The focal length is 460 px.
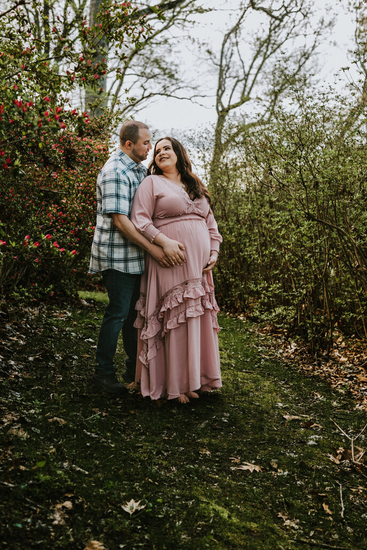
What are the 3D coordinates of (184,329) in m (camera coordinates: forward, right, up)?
(4.10, 0.01, -0.48)

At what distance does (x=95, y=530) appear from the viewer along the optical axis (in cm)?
237

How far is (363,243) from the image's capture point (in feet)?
17.1

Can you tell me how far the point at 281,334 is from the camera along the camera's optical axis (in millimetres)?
7250

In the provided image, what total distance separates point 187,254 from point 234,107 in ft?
50.2

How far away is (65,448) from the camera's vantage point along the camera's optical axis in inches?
123

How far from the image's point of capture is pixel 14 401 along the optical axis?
146 inches

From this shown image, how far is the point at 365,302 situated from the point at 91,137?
431 centimetres

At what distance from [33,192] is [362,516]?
4.31 meters

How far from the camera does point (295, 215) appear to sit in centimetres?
615

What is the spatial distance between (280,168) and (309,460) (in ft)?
11.9

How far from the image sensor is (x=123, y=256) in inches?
160

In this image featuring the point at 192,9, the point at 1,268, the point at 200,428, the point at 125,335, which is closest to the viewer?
the point at 200,428

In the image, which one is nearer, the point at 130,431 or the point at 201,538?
the point at 201,538

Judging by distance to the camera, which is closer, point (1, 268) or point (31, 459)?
point (31, 459)

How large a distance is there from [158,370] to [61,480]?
62.0 inches

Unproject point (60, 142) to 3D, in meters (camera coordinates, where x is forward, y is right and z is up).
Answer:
(5.42, -1.43, 1.54)

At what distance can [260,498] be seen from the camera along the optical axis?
293 cm

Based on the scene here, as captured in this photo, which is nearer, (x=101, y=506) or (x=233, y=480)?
(x=101, y=506)

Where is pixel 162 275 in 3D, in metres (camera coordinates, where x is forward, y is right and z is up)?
(4.13, -0.19, 0.00)

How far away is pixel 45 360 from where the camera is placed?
4901 millimetres

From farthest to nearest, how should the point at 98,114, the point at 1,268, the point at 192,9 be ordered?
1. the point at 192,9
2. the point at 98,114
3. the point at 1,268

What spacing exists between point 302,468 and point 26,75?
12.0 feet
